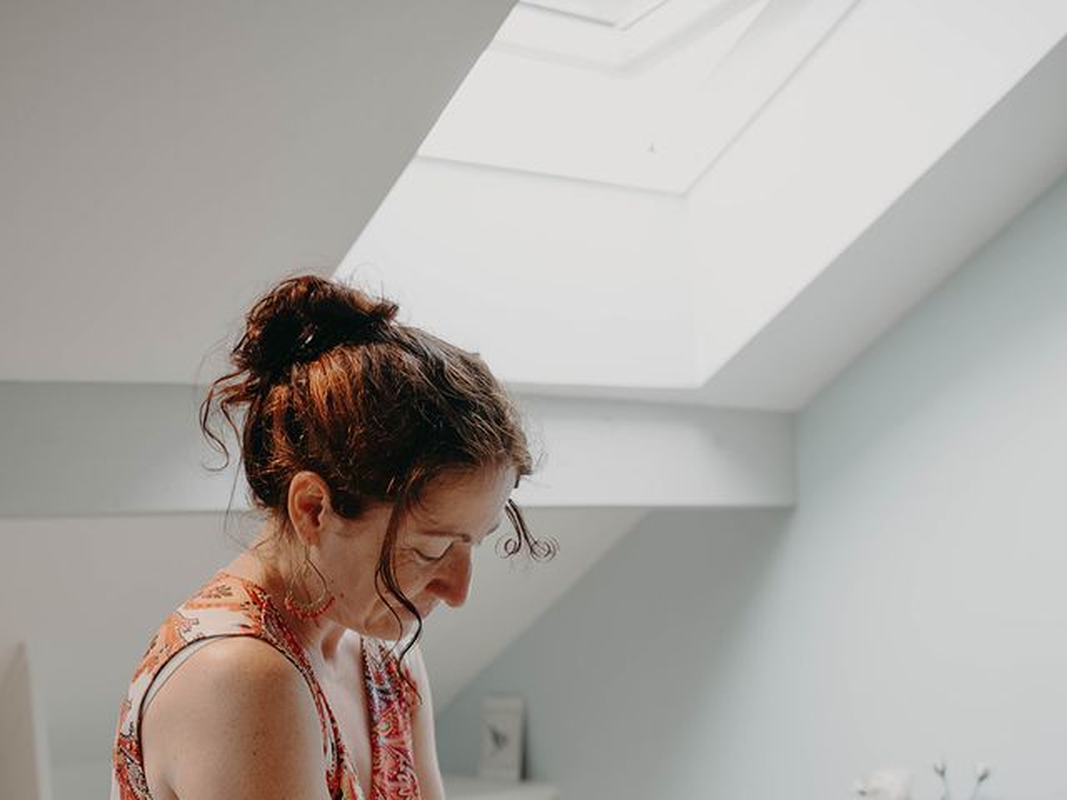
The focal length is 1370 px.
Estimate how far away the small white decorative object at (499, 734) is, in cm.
365.4
